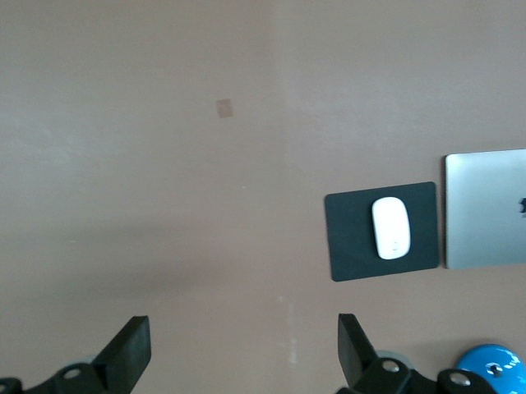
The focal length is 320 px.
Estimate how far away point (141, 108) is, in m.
0.525
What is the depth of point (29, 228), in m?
0.542
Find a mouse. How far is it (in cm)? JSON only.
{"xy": [392, 229], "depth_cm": 56.5}
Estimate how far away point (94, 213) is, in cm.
54.4
